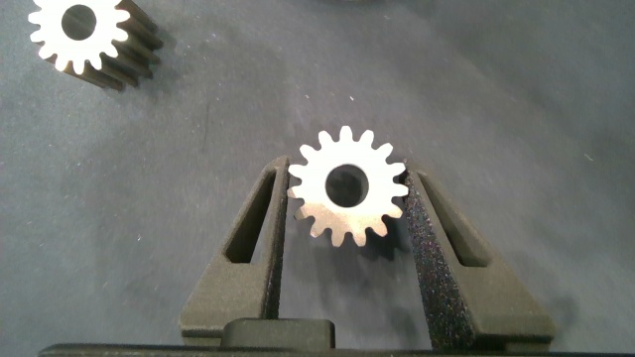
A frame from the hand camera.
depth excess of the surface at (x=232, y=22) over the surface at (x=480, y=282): 8.1 centimeters
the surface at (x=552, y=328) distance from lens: 6.3 centimeters
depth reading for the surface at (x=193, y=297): 6.9 centimeters
